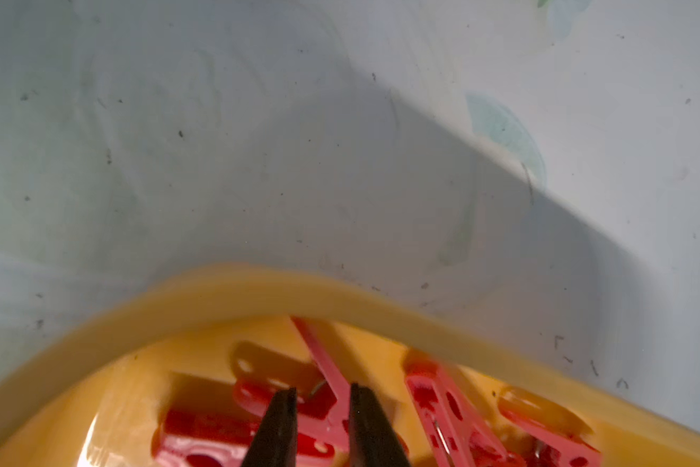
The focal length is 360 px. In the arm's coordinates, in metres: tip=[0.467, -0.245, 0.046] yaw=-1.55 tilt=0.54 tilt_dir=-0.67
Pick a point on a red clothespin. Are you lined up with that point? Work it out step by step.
Red clothespin: pixel (321, 408)
Spot straight below the gripper: (297, 348)
Gap right in the picture ≈ 0.008 m
Gap up in the picture ≈ -0.019 m
Picture right, in the arm's axes = (cos(yaw), sin(yaw)) = (cos(-1.55), sin(-1.55)) = (0.021, -1.000)
Picture up, in the arm's axes = (-sin(yaw), cos(yaw)) = (1.000, 0.021)
Move = gap right × picture right + gap up × picture up = 0.008 × (0.021, -1.000) + (-0.019) × (1.000, 0.021) = (-0.019, -0.008) m
New position = tip + move = (0.467, -0.245) + (-0.019, -0.008) = (0.448, -0.253) m
Distance to move = √((-0.019)² + (-0.008)²) = 0.021 m
Lined up (within 0.02 m)? 0.021 ≥ 0.02, so no
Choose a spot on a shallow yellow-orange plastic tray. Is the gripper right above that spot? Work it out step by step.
Shallow yellow-orange plastic tray: pixel (63, 426)
Spot straight below the gripper: (297, 348)
Gap right in the picture ≈ -0.066 m
Gap up in the picture ≈ -0.010 m
Picture right, in the arm's axes = (cos(yaw), sin(yaw)) = (cos(-1.55), sin(-1.55)) = (0.021, -1.000)
Picture up, in the arm's axes = (-sin(yaw), cos(yaw)) = (1.000, 0.021)
Move = gap right × picture right + gap up × picture up = -0.066 × (0.021, -1.000) + (-0.010) × (1.000, 0.021) = (-0.011, 0.066) m
New position = tip + move = (0.467, -0.245) + (-0.011, 0.066) = (0.456, -0.179) m
Distance to move = √((-0.011)² + 0.066²) = 0.067 m
Lined up (within 0.02 m)? 0.067 ≥ 0.02, so no
